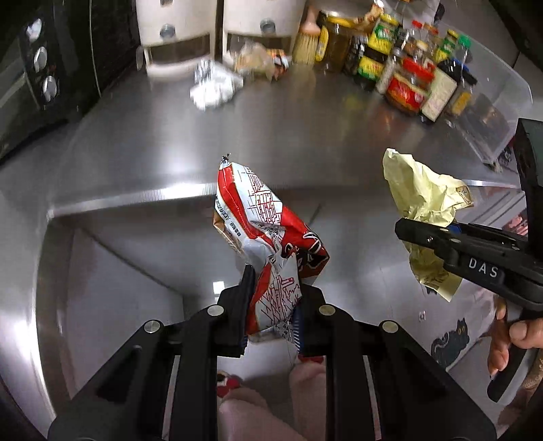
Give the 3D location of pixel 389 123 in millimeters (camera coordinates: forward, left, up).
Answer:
(282, -195, 157)

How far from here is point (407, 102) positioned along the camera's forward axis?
29.2 cm

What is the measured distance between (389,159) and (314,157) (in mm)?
89

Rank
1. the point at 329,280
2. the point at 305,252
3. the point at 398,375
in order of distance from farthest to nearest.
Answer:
the point at 329,280
the point at 305,252
the point at 398,375

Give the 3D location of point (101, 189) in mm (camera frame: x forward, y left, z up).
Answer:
(160, 173, 30)

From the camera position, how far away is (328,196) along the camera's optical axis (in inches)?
7.79

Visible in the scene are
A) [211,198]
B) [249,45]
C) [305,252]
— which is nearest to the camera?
[305,252]

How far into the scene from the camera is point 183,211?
0.534 feet

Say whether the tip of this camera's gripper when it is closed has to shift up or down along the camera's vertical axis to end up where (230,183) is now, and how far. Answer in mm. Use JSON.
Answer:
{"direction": "up", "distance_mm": 54}

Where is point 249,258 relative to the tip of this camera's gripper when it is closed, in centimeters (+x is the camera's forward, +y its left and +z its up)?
(-1.8, 1.2, 1.3)

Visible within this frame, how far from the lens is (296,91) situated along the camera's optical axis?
28.3 cm

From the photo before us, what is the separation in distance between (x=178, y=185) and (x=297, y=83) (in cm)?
27.2

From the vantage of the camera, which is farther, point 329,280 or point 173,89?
point 329,280

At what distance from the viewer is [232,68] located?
1.028 feet

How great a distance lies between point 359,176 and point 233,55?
1.135ft

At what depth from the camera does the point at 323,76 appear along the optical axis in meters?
0.34

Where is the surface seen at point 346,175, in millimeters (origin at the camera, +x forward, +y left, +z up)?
(203, -77, 44)

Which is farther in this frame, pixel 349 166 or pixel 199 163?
pixel 349 166

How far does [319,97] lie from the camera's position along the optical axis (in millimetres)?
285

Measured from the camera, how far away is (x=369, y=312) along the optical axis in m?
0.67

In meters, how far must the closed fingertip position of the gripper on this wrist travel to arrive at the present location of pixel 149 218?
0.12

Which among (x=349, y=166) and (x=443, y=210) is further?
(x=349, y=166)

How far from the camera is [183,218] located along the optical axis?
16.1 cm

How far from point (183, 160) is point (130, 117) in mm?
144

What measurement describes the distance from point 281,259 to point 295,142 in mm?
157

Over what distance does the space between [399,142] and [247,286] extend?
0.986 feet

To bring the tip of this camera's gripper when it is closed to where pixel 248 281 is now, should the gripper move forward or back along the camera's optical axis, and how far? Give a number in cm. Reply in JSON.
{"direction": "back", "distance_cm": 3.6}
